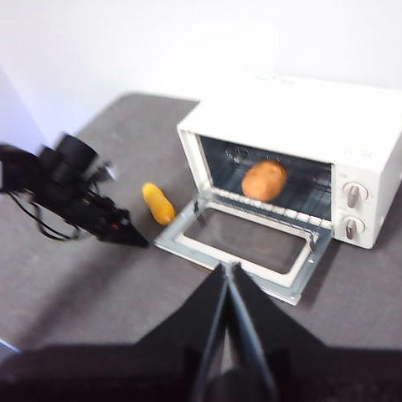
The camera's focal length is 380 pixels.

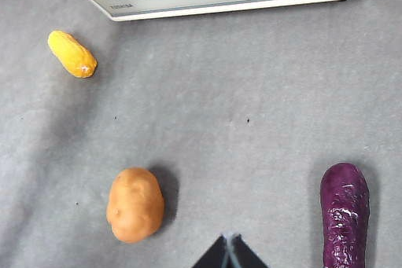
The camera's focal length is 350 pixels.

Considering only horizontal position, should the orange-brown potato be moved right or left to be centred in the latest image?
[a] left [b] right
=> [b] right
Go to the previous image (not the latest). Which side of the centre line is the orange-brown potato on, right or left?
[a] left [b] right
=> [b] right
